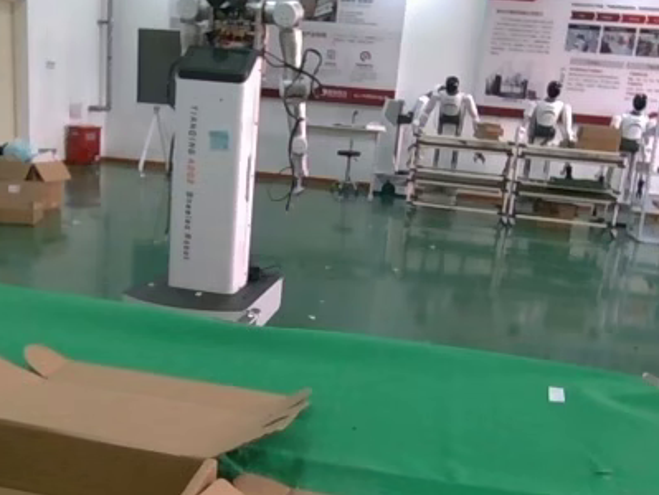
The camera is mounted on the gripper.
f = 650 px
Along the camera's viewing axis, the spot at pixel (235, 479) is forty-seven centimetres out.
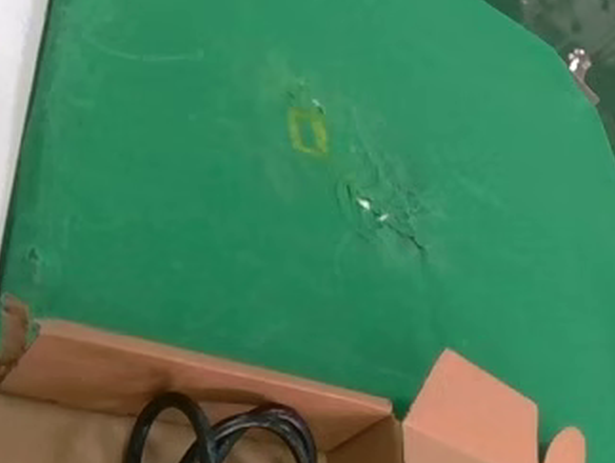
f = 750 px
Along the camera's viewing axis, the spot at pixel (614, 23) is three hundred ninety-five centimetres out.
